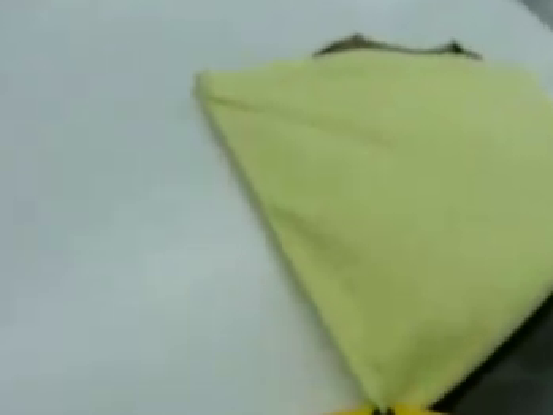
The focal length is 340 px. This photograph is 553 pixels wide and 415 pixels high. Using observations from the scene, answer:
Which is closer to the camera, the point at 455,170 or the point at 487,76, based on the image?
the point at 455,170

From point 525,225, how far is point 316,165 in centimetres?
13.1

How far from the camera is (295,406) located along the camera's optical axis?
0.353 ft

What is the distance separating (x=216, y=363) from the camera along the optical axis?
114 millimetres

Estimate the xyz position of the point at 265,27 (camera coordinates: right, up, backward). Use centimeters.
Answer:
(-1.8, 14.1, -24.1)

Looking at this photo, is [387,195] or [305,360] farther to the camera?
[387,195]

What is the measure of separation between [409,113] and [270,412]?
0.623 ft

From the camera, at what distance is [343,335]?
12.2cm

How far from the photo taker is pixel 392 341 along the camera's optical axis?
0.378 feet

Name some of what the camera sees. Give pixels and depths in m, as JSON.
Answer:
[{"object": "dark strip", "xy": [390, 46], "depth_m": 0.253}]

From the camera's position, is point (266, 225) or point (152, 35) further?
point (152, 35)

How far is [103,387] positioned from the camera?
104mm

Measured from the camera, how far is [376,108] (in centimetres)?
20.0

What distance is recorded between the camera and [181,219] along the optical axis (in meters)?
0.145

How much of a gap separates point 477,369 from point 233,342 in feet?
0.353

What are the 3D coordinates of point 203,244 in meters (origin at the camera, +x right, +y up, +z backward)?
(-0.031, -0.014, -0.139)

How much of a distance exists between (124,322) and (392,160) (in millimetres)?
152

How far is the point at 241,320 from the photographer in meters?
0.124
